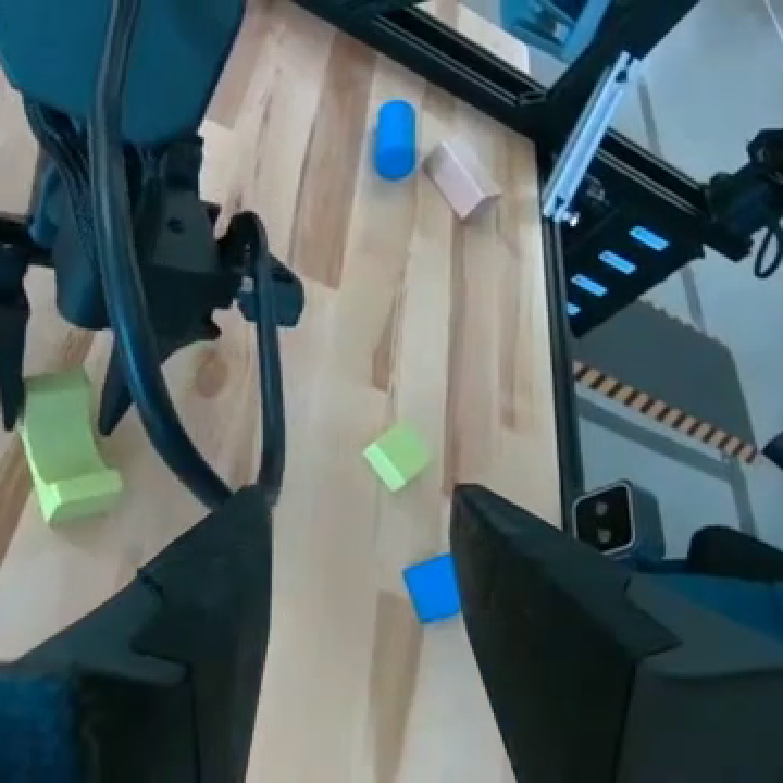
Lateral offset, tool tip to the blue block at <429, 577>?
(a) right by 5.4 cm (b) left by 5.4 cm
a
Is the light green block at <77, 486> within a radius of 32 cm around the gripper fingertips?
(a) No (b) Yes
b
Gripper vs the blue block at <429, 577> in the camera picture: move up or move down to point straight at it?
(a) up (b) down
b
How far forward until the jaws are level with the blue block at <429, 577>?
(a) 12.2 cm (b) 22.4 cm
b
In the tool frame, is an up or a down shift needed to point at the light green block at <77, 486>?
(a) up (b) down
b
